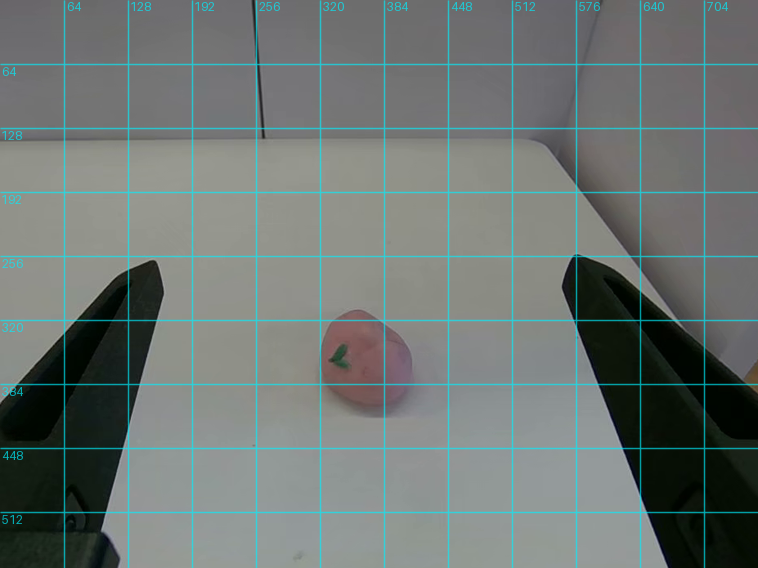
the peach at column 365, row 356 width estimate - 0.06m
